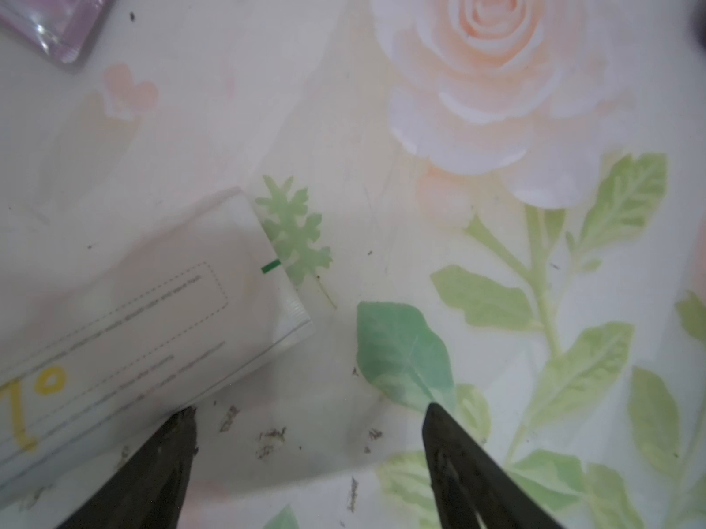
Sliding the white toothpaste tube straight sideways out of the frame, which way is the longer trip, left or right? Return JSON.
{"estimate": "right"}

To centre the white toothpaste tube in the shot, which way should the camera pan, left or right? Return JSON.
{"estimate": "left"}

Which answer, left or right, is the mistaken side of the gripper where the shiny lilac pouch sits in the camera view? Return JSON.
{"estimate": "right"}

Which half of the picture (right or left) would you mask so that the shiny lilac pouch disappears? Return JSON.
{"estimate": "left"}

